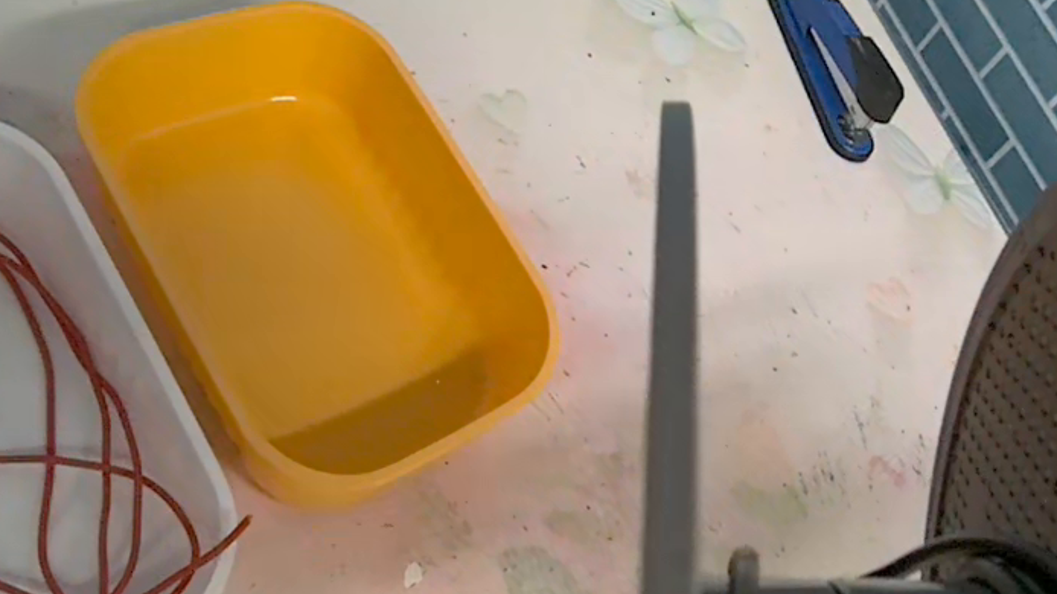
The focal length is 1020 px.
**Is the yellow tray at (360, 328) less than 0.07 m wide?**
no

**Would the yellow tray at (360, 328) need to be nudged right or left to be horizontally centred in the image?**
right

